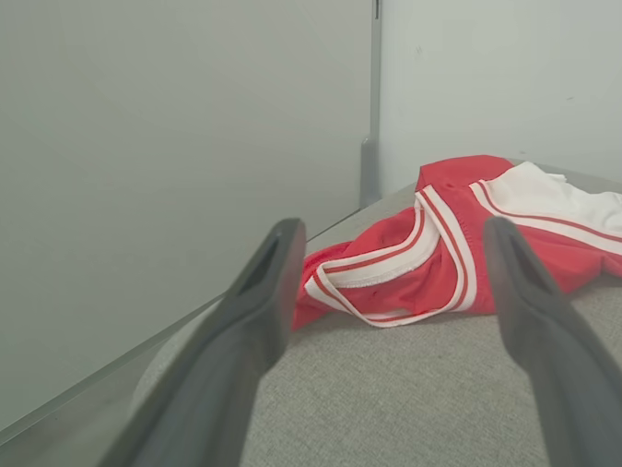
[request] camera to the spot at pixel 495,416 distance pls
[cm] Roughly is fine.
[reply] 24 centimeters
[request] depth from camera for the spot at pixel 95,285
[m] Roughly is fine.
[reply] 0.70 meters
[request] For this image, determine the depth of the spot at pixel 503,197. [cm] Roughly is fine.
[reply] 37 centimeters
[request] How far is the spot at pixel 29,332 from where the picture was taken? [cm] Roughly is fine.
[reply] 67 centimeters
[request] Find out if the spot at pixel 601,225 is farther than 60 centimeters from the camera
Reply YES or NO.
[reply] NO
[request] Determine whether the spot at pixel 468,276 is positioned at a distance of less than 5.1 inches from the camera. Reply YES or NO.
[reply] NO
